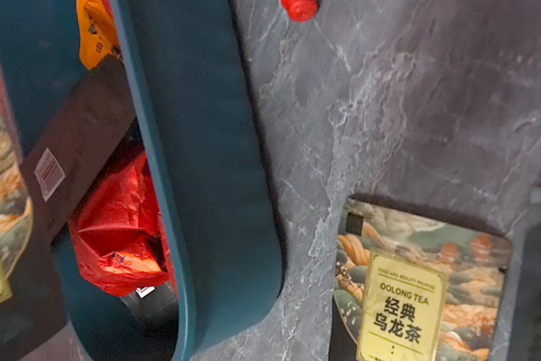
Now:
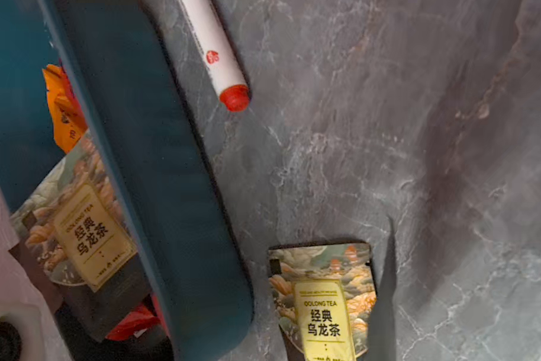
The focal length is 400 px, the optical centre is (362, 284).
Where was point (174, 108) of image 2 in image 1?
[221, 17]
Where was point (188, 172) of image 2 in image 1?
[228, 96]
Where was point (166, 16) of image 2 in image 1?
out of view
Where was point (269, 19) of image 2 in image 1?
out of view
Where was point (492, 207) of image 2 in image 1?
out of view
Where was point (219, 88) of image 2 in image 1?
out of view
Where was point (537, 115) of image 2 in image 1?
out of view
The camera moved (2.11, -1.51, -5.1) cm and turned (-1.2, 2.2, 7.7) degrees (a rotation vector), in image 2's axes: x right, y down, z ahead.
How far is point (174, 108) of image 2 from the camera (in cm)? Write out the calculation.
Match in image 1: (221, 17)
Lens distortion: small, but non-square pixels can throw off triangulation
Depth ≈ 23.6 cm
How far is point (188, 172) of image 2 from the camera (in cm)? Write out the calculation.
Match in image 1: (228, 96)
Lens distortion: small, but non-square pixels can throw off triangulation
Depth ≈ 23.4 cm
